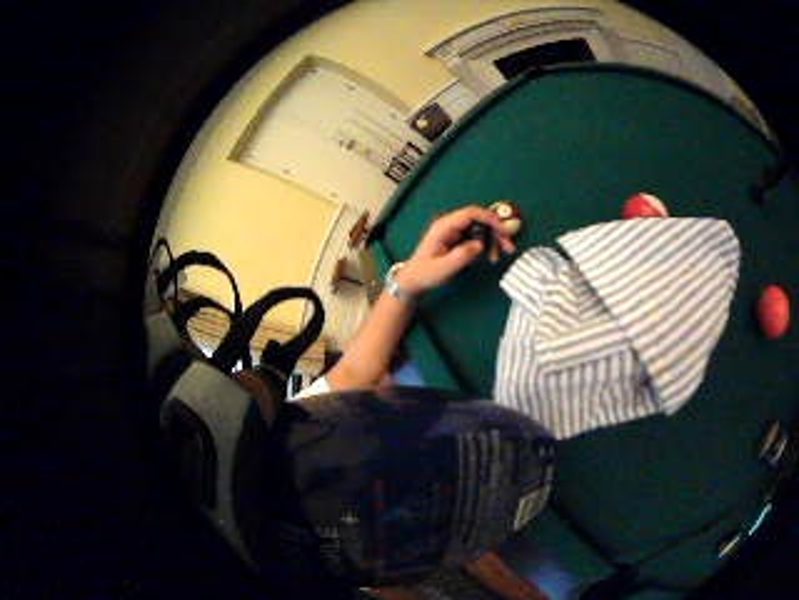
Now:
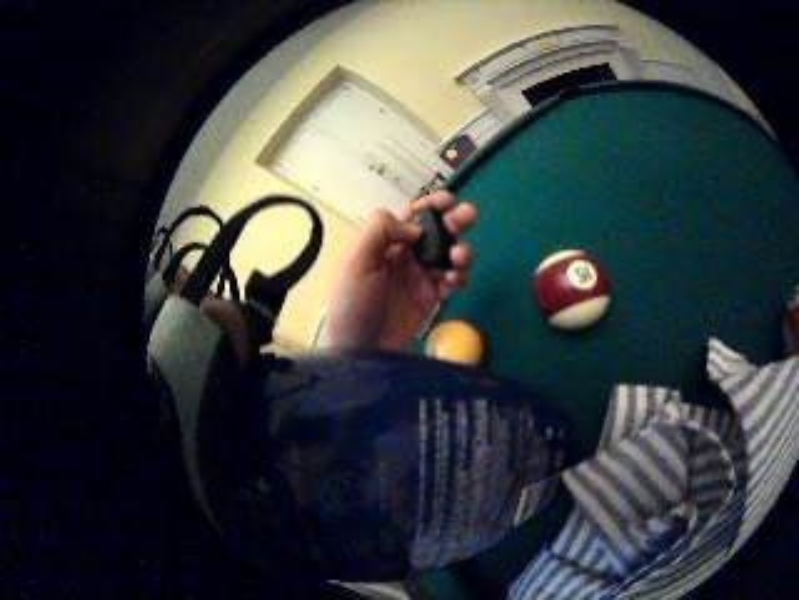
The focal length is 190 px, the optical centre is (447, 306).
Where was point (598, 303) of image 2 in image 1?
[513, 218]
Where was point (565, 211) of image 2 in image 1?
[507, 176]
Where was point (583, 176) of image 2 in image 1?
[522, 152]
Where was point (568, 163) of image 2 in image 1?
[515, 142]
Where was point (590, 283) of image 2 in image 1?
[509, 210]
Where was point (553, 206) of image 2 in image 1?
[501, 174]
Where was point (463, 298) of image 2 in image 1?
hidden
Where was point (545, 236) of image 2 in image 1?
[495, 192]
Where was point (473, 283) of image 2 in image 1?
hidden
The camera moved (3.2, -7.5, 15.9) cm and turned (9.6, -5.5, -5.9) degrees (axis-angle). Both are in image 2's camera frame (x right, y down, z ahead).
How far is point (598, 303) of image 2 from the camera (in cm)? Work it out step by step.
Match in image 1: (513, 218)
Lens distortion: too large to triangulate
Estimated depth ≈ 10.9 cm
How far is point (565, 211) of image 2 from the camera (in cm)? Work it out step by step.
Match in image 1: (507, 176)
Lens distortion: too large to triangulate
Estimated depth ≈ 20.2 cm
